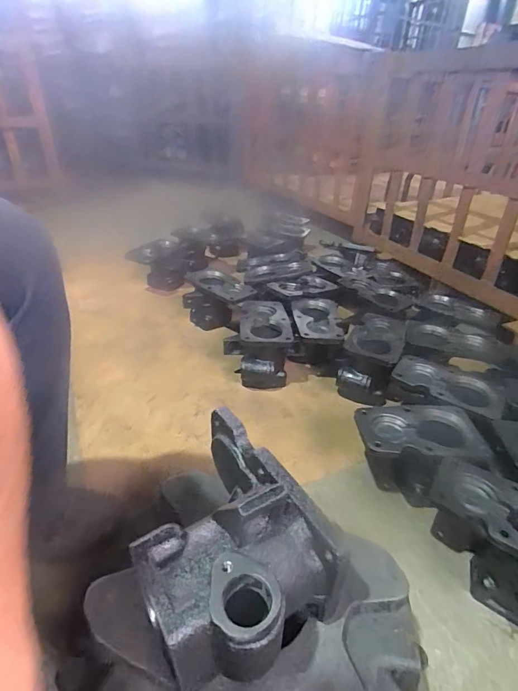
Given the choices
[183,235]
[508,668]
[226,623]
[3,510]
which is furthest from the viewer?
[183,235]

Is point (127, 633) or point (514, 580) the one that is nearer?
point (127, 633)

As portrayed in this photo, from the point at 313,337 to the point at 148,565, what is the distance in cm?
62.9

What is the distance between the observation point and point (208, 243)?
135.9 cm

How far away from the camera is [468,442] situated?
614mm

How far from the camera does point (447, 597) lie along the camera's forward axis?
1.771ft

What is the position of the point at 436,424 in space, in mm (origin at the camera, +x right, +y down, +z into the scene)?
(289, 128, 651)

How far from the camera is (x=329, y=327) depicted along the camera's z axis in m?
0.89

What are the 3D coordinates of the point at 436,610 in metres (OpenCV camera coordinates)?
(0.233, 0.348, 0.525)

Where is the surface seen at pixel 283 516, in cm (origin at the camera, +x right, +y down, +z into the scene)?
(1.9, 13.1, 30.6)

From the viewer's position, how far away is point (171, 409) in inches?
31.60

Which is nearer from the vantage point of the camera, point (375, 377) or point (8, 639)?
point (8, 639)

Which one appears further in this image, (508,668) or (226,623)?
(508,668)

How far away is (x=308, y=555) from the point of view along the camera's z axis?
0.975 feet

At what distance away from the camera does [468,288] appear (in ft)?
3.59

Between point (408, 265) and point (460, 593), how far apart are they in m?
0.97

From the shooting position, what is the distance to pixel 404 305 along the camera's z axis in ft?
3.34

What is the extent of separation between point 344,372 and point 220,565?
2.028 feet

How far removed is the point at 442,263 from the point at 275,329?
0.62 meters

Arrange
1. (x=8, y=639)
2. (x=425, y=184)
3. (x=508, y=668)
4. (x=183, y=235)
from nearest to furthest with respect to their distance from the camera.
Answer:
1. (x=8, y=639)
2. (x=508, y=668)
3. (x=425, y=184)
4. (x=183, y=235)

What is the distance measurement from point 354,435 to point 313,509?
1.612ft

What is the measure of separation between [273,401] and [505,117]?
1781 millimetres

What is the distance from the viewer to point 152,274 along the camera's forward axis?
1287 mm
